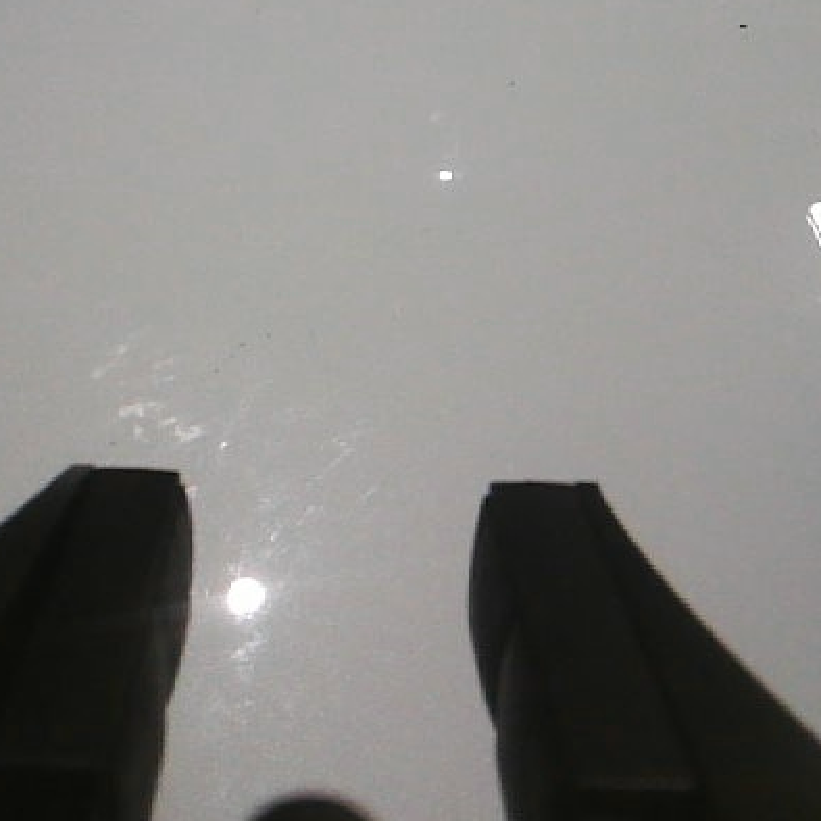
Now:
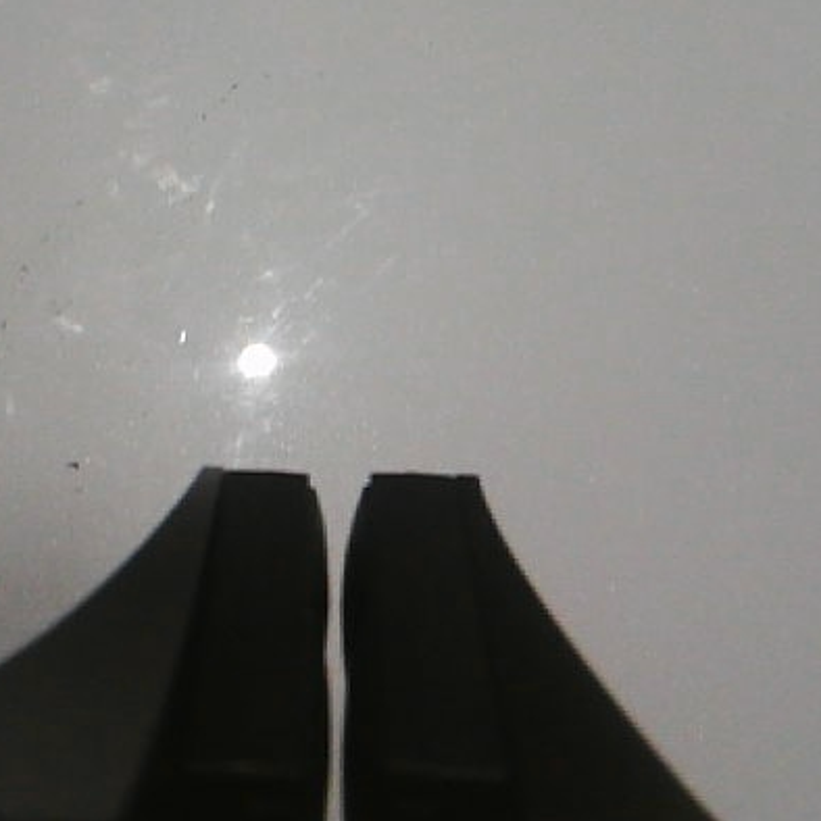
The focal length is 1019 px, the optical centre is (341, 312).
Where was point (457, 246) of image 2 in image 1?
[427, 479]
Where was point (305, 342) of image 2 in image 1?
[298, 563]
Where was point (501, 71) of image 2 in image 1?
[462, 331]
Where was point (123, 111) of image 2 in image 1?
[148, 365]
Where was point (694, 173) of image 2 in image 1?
[624, 417]
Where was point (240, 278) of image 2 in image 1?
[244, 507]
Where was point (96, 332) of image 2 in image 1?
hidden
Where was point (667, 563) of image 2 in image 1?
hidden
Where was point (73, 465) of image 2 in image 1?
hidden
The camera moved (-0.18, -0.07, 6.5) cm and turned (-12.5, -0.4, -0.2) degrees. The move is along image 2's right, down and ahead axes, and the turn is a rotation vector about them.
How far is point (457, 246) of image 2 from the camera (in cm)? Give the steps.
Match in image 1: (427, 479)
Lens distortion: small
Without the rotation = (427, 479) rotated by (12.5, 0.4, 0.2) degrees = (433, 255)
Parallax in x = 433 - 457 = -24 px
Pixels from centre = 433 - 341 = 92 px
Depth = (focal length · move right - pixels from centre · move ahead) / parallax = (1019 · (-0.18) - 92 · 6.5) / (-24) = (-183.42 - 598) / (-24) = -781.42 / (-24) = 32.6 cm
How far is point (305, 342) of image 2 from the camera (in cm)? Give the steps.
Match in image 1: (298, 563)
Lens distortion: small
Without the rotation = (298, 563) rotated by (12.5, 0.4, 0.2) degrees = (306, 336)
Parallax in y = 336 - 342 = -6 px, too small to triangulate
Estimated depth ≈ 30.0 cm
